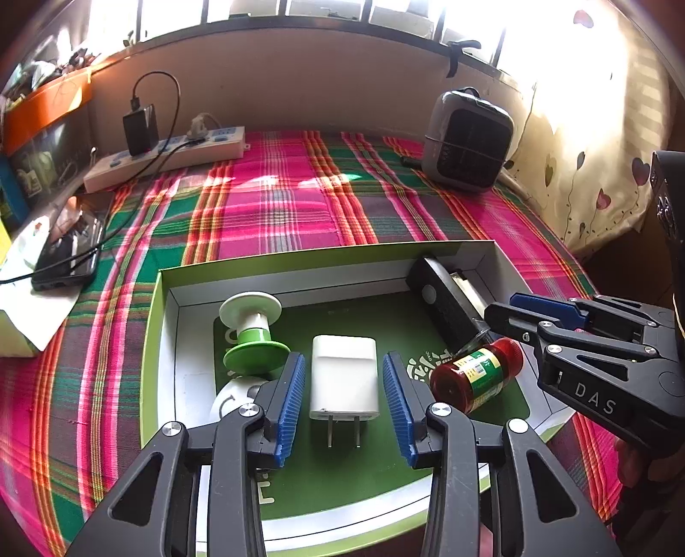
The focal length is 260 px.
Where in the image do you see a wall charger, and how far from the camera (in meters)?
(344, 377), 0.117 meters

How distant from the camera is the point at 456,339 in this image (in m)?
0.150

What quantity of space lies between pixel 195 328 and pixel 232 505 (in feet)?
0.398

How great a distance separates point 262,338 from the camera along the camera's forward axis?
0.117 metres

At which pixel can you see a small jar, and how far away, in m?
[477,375], 0.114 m

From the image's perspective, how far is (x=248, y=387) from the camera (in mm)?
106

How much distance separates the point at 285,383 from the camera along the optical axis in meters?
0.093

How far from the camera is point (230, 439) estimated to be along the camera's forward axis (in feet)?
0.205

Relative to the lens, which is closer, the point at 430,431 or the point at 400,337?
the point at 430,431

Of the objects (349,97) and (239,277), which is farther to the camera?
(349,97)

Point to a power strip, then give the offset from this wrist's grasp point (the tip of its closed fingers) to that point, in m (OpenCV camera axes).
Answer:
[171, 156], offset (-0.216, -0.207, 0.121)

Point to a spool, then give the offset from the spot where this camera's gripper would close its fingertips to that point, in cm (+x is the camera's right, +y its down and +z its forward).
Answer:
[250, 333], offset (-4.3, -1.5, -1.2)

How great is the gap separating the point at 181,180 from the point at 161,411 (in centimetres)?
26.0

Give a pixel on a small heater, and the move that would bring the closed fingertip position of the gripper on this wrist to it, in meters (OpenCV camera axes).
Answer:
[466, 139], offset (0.155, -0.223, 0.130)

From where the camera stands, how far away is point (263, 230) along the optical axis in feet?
0.676

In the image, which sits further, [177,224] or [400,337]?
[177,224]

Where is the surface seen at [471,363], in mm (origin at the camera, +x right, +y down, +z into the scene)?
(66, 37, 119)

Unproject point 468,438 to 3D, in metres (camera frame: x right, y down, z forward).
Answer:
(0.037, 0.043, 0.062)

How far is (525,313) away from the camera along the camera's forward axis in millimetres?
121

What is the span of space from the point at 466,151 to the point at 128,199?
1.364 ft

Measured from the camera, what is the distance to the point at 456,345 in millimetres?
151

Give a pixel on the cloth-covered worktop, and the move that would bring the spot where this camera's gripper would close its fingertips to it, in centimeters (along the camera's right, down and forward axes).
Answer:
(299, 205), offset (-3.8, -11.3, 9.9)

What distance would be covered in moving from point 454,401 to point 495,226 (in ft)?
0.802
